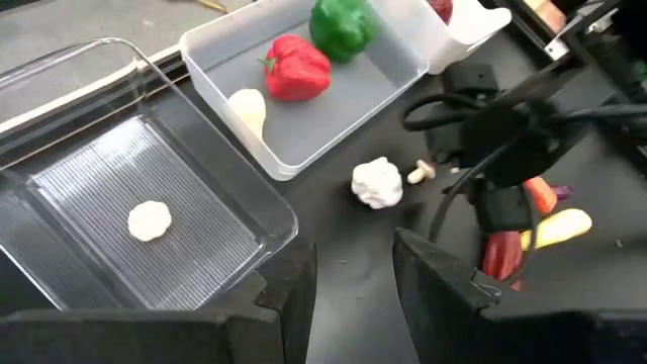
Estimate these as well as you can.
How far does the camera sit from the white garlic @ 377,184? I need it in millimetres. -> 372 mm
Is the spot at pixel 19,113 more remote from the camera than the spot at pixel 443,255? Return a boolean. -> true
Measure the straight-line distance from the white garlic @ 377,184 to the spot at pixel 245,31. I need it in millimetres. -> 246 mm
